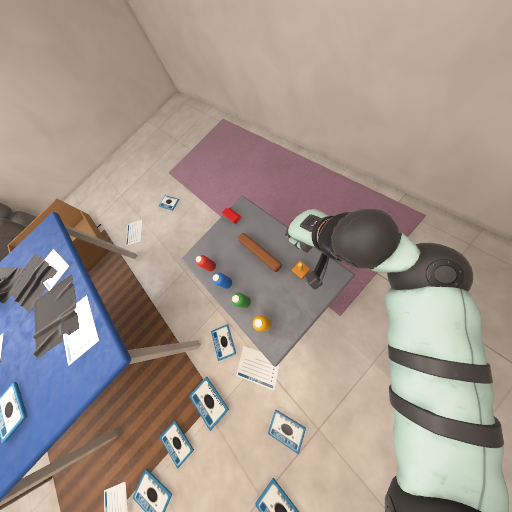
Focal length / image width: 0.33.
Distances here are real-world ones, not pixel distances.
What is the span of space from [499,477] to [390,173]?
1.681m

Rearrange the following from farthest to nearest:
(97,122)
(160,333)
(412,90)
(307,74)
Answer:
(97,122) > (160,333) > (307,74) > (412,90)

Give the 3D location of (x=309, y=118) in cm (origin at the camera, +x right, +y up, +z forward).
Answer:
(43.6, 112.1, 153.5)

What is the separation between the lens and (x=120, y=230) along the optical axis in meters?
2.151

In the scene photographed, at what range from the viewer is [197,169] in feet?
6.980

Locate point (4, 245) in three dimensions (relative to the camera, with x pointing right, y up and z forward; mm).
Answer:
(-2876, 120, 2153)

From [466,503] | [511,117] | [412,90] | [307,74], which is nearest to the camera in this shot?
[466,503]

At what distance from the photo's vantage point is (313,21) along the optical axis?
1.028 metres

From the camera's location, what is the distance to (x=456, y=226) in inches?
50.13

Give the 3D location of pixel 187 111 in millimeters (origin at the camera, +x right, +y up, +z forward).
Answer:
(-940, 1984, 2585)

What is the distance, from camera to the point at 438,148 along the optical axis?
42.11 inches

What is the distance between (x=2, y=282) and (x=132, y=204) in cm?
132.8

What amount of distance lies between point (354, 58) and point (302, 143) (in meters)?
0.794

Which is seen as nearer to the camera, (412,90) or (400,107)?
(412,90)

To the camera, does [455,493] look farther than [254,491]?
No

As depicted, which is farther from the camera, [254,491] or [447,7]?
[254,491]

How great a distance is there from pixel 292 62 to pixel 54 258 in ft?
6.549

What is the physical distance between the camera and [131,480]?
1280 millimetres

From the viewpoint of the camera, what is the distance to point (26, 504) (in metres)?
1.423

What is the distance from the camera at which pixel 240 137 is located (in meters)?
2.113

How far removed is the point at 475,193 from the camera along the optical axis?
111.1 cm

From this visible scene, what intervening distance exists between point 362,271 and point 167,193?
6.913ft

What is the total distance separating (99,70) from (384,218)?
3496 millimetres
